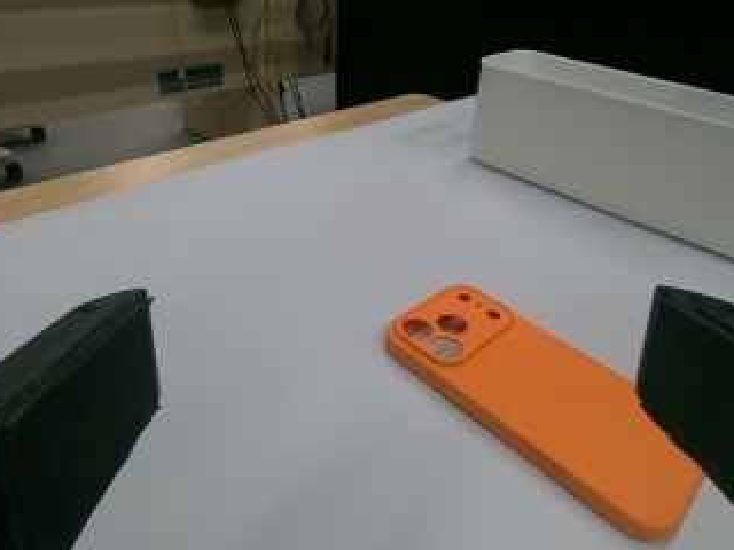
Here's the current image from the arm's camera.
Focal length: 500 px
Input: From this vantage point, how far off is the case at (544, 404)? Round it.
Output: Measured from the camera, the case at (544, 404) is 24 centimeters away.
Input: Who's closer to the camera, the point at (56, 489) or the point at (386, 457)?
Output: In this photo, of the point at (56, 489) and the point at (386, 457), the one closer to the camera is the point at (56, 489).
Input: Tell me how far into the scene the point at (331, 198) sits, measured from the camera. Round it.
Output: The point at (331, 198) sits 42 centimeters from the camera.
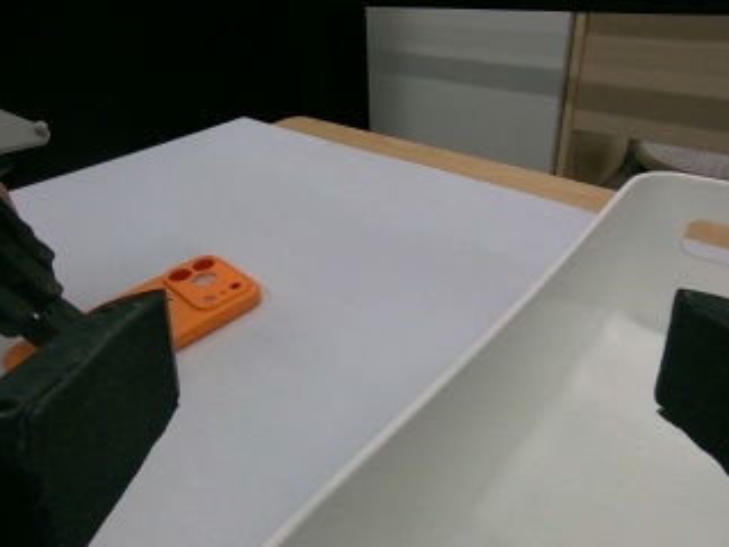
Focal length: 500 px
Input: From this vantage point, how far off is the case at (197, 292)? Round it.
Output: Measured from the camera, the case at (197, 292) is 34 centimeters away.
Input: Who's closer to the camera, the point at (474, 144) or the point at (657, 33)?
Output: In this photo, of the point at (474, 144) and the point at (657, 33), the one closer to the camera is the point at (657, 33).
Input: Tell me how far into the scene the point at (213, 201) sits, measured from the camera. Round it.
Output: The point at (213, 201) sits 50 centimeters from the camera.
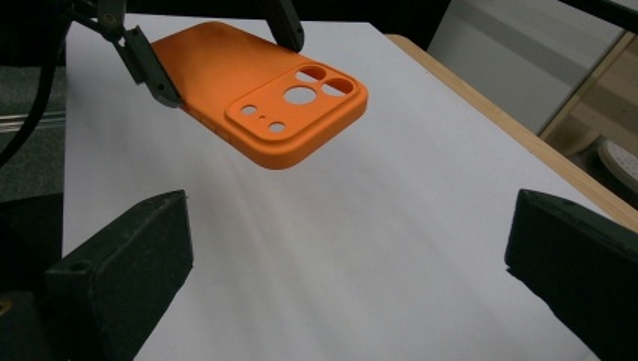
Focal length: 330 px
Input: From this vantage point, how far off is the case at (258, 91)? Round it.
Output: Measured from the camera, the case at (258, 91) is 17 centimeters away.
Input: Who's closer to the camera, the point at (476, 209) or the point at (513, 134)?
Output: In this photo, of the point at (476, 209) and the point at (513, 134), the one closer to the camera is the point at (476, 209).
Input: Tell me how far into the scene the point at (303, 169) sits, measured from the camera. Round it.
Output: The point at (303, 169) sits 32 centimeters from the camera.
